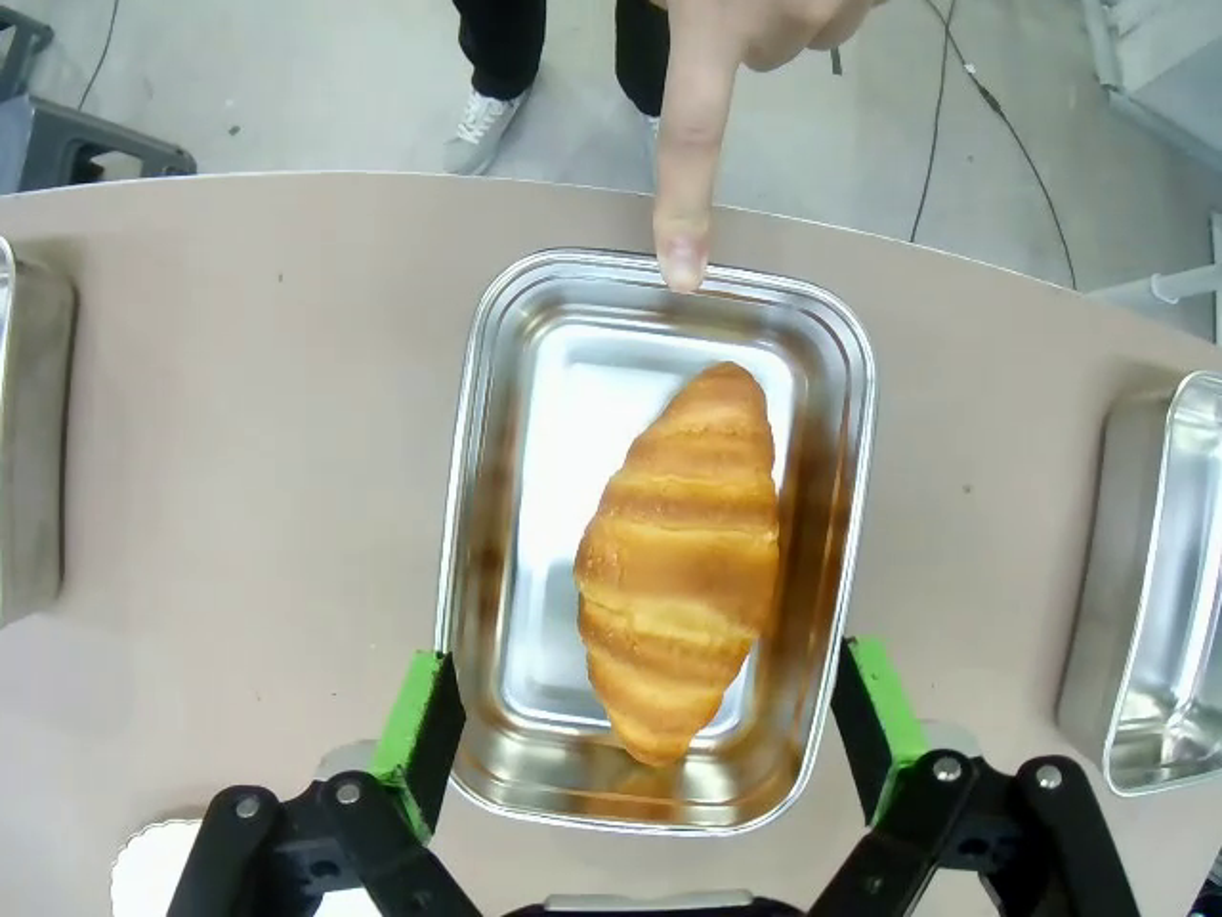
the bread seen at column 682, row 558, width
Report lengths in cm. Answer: 6.8 centimeters
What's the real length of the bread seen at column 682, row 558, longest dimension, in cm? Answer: 13.4 centimeters
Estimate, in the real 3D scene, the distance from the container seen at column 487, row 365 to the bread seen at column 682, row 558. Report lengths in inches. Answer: 3.4 inches
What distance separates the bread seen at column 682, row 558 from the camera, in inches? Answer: 8.5 inches
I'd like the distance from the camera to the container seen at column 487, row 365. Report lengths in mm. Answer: 211 millimeters
